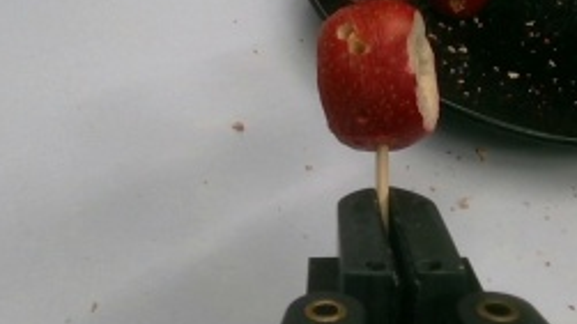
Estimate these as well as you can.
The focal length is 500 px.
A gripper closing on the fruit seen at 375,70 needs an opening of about 2.1cm.
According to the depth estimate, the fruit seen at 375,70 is 8.8cm from the camera.
